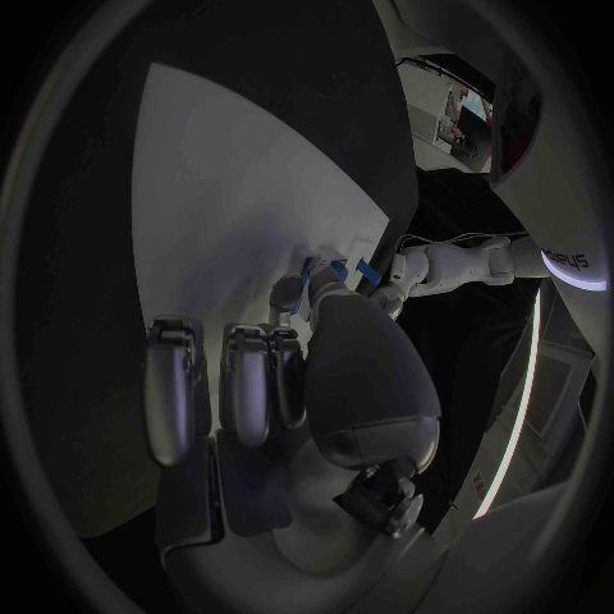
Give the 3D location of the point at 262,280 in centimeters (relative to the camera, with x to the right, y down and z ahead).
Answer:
(-3.1, -1.6, 13.3)

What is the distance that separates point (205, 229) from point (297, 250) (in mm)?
83

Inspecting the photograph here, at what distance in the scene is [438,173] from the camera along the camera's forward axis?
92.9 cm

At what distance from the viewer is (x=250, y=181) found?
81mm

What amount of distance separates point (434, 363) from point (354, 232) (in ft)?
3.190

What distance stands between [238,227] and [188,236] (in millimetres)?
29

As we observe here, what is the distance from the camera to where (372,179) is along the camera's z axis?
184 millimetres

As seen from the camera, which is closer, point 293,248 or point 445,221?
point 293,248

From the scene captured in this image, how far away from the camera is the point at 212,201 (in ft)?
0.236

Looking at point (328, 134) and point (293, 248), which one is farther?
point (293, 248)

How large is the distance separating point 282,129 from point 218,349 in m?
0.135

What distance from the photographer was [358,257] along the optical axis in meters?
0.268

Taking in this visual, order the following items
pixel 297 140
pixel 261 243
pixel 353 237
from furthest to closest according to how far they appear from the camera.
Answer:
1. pixel 353 237
2. pixel 261 243
3. pixel 297 140

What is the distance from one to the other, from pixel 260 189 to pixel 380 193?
0.211 m

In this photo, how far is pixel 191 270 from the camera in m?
0.081

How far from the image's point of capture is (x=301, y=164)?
10.0 centimetres

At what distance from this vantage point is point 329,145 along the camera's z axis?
0.108 metres

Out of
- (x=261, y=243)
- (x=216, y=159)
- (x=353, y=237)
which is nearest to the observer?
(x=216, y=159)

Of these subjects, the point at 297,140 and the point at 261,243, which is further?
the point at 261,243

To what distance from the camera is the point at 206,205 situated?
7.0 centimetres

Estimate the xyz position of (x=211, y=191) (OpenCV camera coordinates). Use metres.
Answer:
(-0.043, -0.044, 0.069)

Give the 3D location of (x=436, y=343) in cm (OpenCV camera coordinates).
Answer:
(78.7, 17.4, 82.2)

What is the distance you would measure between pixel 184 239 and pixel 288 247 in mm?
81
